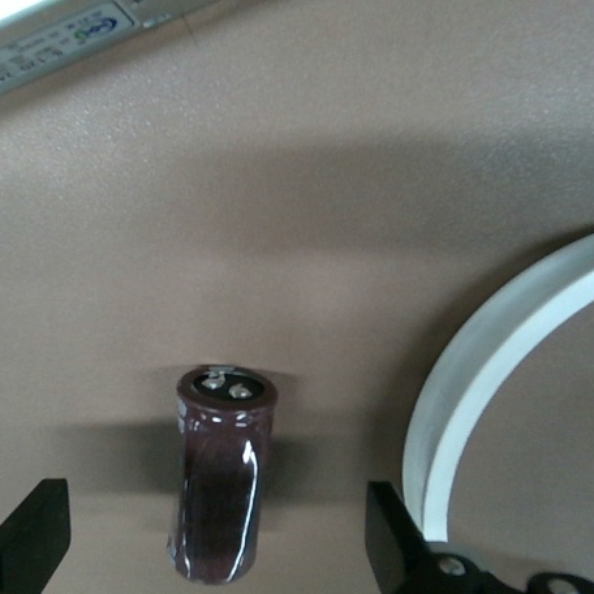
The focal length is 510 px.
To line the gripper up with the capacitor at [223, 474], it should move 0 centimetres to the right and 2 centimetres up.
